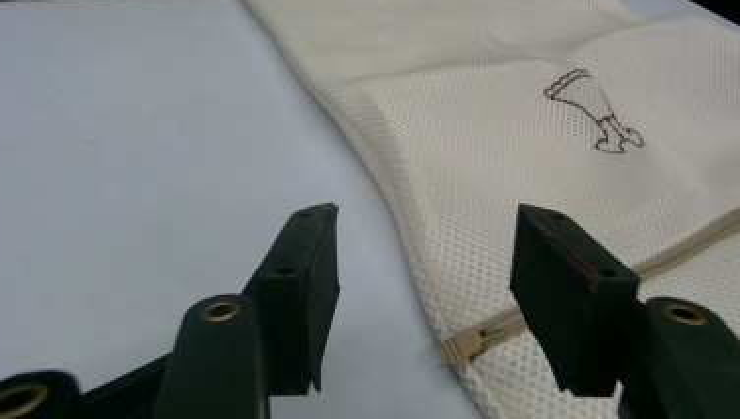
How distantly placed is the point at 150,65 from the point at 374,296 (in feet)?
0.718

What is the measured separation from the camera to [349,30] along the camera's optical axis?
1.133 feet

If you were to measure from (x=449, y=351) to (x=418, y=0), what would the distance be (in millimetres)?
344

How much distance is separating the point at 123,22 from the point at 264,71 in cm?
11.7

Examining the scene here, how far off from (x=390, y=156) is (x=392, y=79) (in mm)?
66

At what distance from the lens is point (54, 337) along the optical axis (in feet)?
0.544

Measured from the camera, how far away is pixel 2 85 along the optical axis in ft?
0.840

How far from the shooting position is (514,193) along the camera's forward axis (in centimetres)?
24.2

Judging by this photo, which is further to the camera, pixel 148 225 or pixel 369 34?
pixel 369 34

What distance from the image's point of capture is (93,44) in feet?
0.966

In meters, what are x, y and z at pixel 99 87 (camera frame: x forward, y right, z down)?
(0.265, -0.164, -0.074)

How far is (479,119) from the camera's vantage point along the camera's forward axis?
0.274 m

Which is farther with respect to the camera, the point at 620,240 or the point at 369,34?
the point at 369,34

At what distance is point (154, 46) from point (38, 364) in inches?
8.80

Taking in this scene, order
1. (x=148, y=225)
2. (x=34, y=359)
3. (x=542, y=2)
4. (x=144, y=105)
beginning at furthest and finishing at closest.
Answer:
(x=542, y=2) > (x=144, y=105) > (x=148, y=225) > (x=34, y=359)

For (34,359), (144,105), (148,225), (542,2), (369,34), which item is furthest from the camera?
(542,2)

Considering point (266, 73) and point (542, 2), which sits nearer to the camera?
point (266, 73)

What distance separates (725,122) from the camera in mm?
327

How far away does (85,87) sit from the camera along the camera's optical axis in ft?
0.864

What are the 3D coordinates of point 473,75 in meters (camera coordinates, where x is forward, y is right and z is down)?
(0.287, 0.070, -0.091)

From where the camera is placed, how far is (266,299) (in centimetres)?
7.4

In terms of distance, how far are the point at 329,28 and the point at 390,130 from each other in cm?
15.5

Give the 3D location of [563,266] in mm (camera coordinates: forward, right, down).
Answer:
(79, 37, 11)
